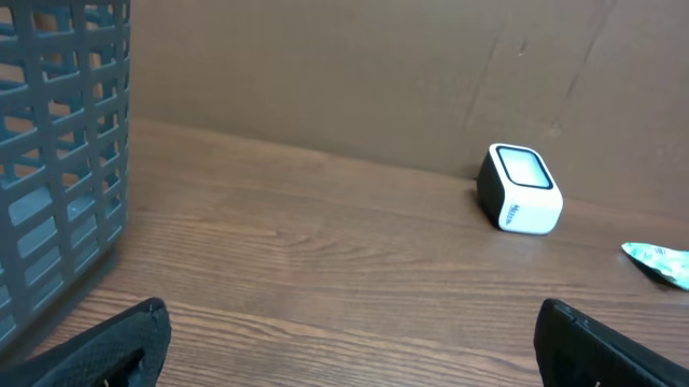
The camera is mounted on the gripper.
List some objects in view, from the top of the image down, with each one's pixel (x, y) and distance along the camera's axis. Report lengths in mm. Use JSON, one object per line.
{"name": "blue plastic basket", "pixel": [65, 66], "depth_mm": 193}
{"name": "white and black cube", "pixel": [517, 190], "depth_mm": 480}
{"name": "teal plastic packet", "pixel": [673, 266], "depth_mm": 455}

